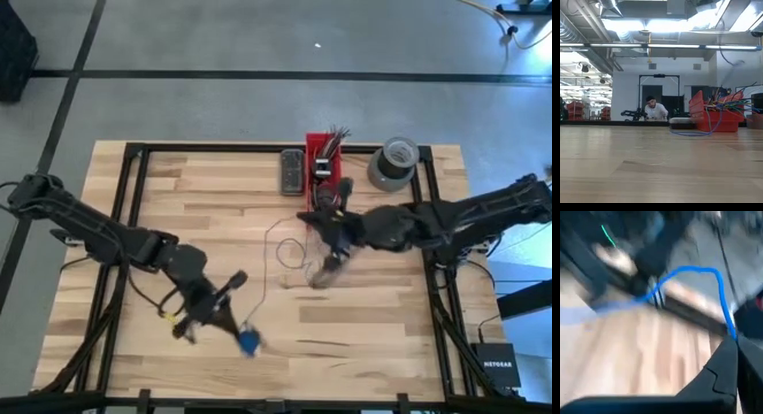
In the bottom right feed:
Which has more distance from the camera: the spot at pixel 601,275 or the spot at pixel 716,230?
That would be the spot at pixel 716,230.
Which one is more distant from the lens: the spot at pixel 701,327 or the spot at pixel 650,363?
That's the spot at pixel 701,327.
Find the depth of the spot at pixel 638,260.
The depth is 60.4 centimetres.
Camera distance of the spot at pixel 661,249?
The camera is 57.8 centimetres from the spot at pixel 661,249.
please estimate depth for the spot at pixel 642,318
Close to 63.1 centimetres.
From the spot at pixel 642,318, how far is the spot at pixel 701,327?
About 20.3 centimetres, straight-line.
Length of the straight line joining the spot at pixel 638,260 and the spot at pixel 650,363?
Around 25.3 centimetres, point to point.
